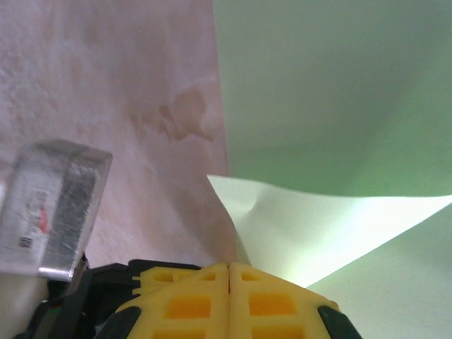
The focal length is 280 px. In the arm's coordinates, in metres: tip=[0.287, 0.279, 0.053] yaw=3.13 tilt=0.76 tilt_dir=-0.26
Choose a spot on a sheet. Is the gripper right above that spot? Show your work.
Sheet: at (332, 92)
Going straight down, the gripper lands at: (286, 236)
Error right in the image ≈ 0.012 m
Error up in the image ≈ 0.060 m
Image right, in the arm's axes = (cos(yaw), sin(yaw)) = (cos(3.13), sin(3.13)) = (-1.000, 0.012)
Image up, in the arm's axes = (-sin(yaw), cos(yaw)) = (-0.012, -1.000)
Move = error right * image right + error up * image up = 0.012 * (-1.000, 0.012) + 0.060 * (-0.012, -1.000) = (-0.013, -0.060) m
New position = tip + move = (0.287, 0.279) + (-0.013, -0.060) = (0.274, 0.219) m
Distance to move = sqrt((-0.013)^2 + (-0.060)^2) = 0.061 m
Lined up (within 0.02 m)? 0.061 >= 0.02, so no
